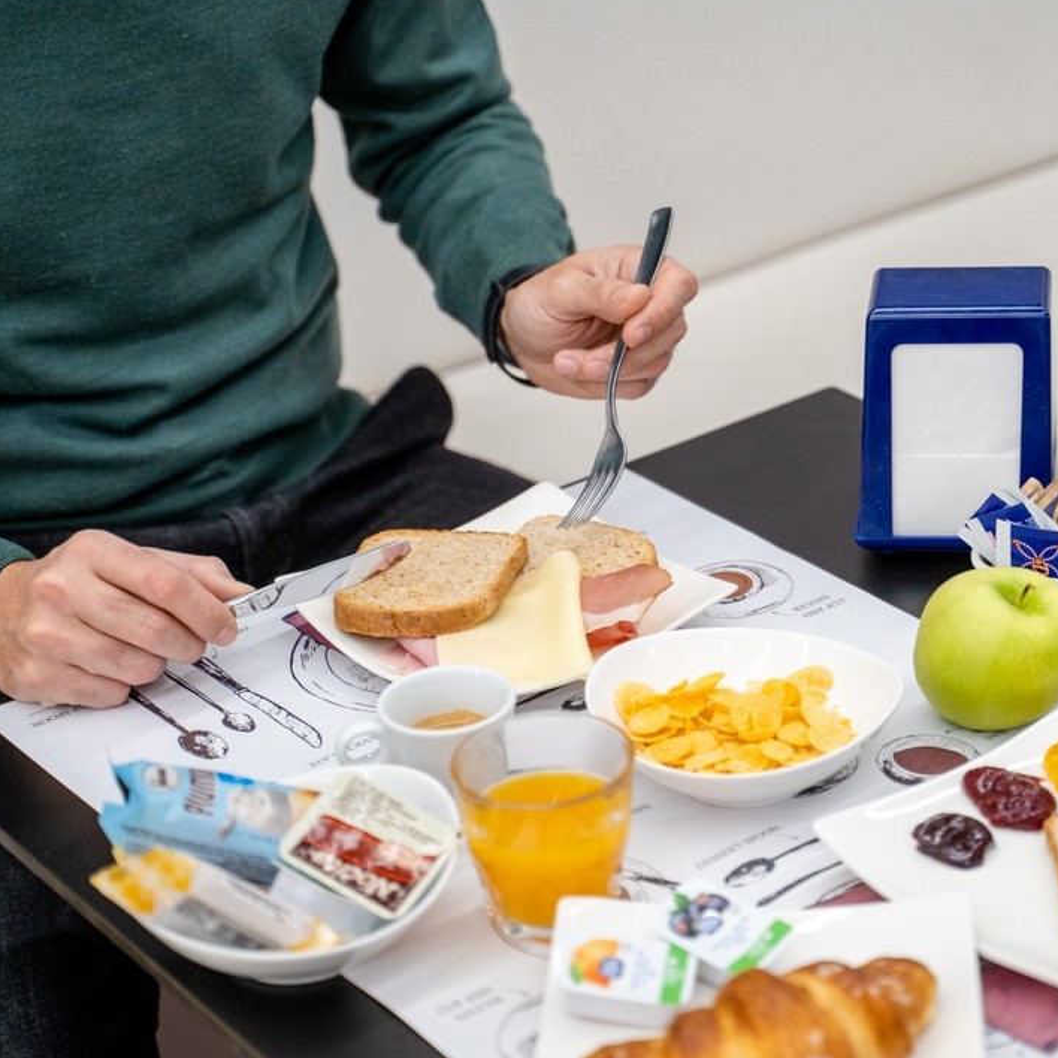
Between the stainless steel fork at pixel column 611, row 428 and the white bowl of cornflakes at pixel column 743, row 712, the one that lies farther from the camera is the stainless steel fork.
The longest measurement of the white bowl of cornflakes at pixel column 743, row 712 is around 0.14 meters.
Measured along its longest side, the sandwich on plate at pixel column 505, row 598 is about 0.16 meters.
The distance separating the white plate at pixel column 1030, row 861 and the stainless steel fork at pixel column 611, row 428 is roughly 0.41 meters.
